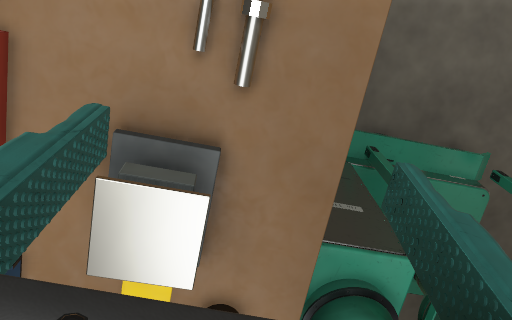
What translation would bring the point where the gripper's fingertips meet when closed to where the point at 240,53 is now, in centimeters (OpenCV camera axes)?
(-1.7, -13.1, 35.9)

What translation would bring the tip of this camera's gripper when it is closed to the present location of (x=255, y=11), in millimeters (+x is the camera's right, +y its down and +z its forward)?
(2, -172, 325)

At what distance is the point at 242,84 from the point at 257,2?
100 mm

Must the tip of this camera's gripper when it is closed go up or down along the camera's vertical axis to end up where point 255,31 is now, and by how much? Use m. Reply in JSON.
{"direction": "up", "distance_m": 0.155}

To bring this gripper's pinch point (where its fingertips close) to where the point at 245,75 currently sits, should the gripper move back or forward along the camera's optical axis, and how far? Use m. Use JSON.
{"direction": "forward", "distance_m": 0.364}

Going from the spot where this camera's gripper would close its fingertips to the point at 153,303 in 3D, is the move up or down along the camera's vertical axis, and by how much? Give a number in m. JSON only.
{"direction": "down", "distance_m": 0.024}

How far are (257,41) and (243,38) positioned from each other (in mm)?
18

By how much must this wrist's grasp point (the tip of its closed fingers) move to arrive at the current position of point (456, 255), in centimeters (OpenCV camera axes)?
(6.4, 3.0, -6.6)

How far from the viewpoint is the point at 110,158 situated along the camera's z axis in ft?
1.956

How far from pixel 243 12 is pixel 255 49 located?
0.047 m

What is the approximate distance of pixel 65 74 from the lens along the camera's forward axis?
58.3cm

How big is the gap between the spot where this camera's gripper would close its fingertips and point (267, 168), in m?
0.432

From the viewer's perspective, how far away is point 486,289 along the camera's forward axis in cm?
12.4

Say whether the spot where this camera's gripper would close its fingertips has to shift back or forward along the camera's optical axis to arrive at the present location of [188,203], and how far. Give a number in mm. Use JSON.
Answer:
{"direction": "forward", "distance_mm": 316}

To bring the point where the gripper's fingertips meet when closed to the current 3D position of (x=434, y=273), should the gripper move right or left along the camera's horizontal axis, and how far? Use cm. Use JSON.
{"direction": "right", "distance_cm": 6.2}

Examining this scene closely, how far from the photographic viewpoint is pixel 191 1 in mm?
560

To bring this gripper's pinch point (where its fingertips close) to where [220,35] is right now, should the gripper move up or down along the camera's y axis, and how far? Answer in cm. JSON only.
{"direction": "up", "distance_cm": 15.6}

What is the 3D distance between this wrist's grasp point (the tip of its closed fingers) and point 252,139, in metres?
0.417

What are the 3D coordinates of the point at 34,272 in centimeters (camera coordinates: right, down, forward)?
(-32.9, 16.7, 67.9)

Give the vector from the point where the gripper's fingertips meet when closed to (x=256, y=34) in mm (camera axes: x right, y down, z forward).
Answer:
(3, -152, 349)
